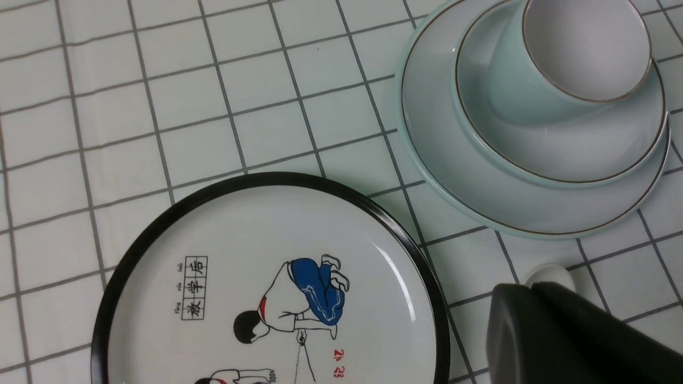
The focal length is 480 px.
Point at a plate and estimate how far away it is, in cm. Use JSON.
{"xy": [274, 287], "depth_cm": 28.1}
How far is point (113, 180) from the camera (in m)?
0.30
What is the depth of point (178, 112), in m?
0.32
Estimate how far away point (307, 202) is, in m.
0.29
